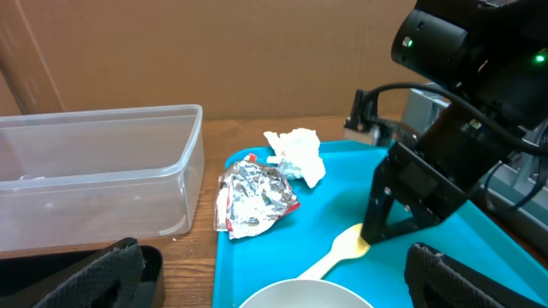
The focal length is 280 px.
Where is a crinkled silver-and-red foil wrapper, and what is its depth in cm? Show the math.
Pixel: (255, 200)
Edge pixels: (215, 221), (281, 174)
Size in pixels = sqrt((281 - 215)**2 + (221 - 174)**2) = 81 px
True size ~ 9.3 cm
Depth = focal length * true size / size in pixels = 280 * 9.3 / 81 = 32.1 cm
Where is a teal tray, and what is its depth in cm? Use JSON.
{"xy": [265, 259], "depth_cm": 29.0}
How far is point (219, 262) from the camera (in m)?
0.275
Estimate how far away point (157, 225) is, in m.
0.309
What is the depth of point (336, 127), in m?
0.570
